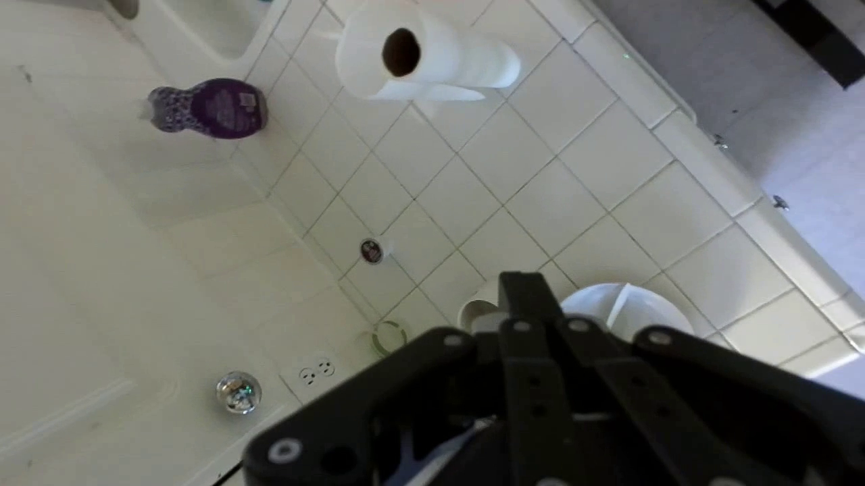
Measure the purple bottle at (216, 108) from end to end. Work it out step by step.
Physical span ≈ 20.8 cm
Edge pixels: (145, 108), (265, 108)
Span in pixels = 265 − 145 = 120 px
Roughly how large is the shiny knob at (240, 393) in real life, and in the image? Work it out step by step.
Physical span ≈ 3.1 cm
Edge pixels: (224, 377), (255, 408)
Span in pixels = √((255 − 224)² + (408 − 377)²) = 44 px
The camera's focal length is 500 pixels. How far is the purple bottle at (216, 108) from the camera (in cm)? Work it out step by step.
Depth = focal length × physical span ÷ span in pixels = 500 × 20.8 ÷ 120 = 86.7 cm
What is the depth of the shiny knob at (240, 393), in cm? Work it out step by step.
Depth = focal length × physical span ÷ span in pixels = 500 × 3.1 ÷ 44 = 35.2 cm
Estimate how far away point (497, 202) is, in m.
0.776
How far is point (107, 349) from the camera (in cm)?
31.9
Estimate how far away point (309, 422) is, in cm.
9.3
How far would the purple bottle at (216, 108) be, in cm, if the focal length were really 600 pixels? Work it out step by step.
Depth = focal length × physical span ÷ span in pixels = 600 × 20.8 ÷ 120 = 104.0 cm
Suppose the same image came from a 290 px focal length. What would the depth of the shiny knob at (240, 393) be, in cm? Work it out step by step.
Depth = focal length × physical span ÷ span in pixels = 290 × 3.1 ÷ 44 = 20.4 cm
